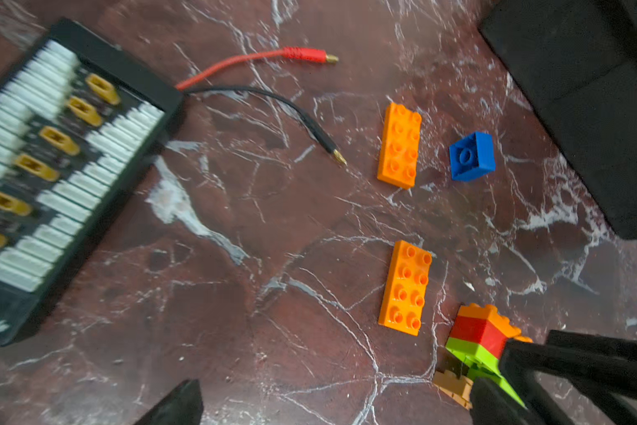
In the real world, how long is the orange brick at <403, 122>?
2.5 inches end to end.
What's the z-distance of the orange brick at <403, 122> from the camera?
Somewhere near 9.4 inches.
